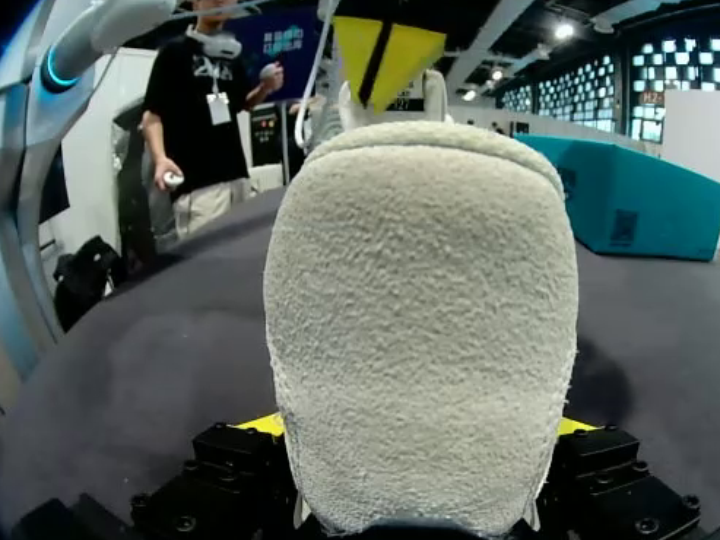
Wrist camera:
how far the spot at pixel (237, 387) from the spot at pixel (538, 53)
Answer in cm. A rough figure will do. 750 cm
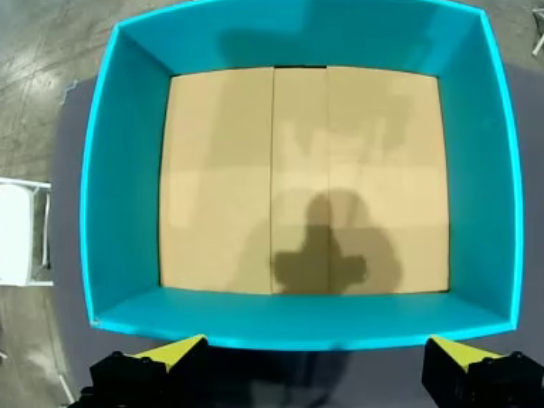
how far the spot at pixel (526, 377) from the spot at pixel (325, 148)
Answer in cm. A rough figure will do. 31 cm
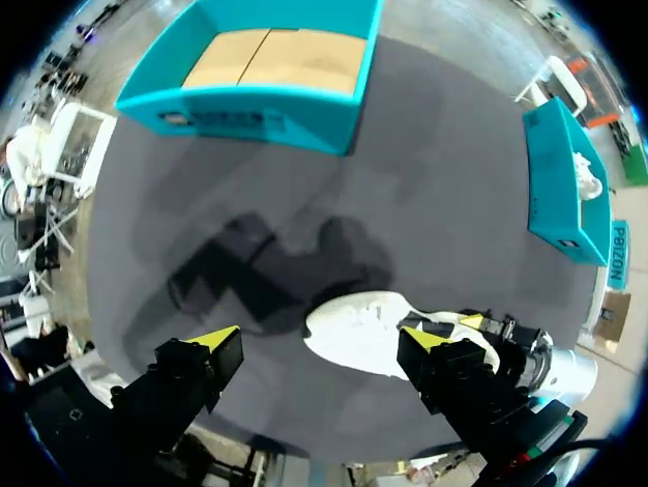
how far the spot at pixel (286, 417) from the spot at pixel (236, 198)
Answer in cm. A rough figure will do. 41 cm
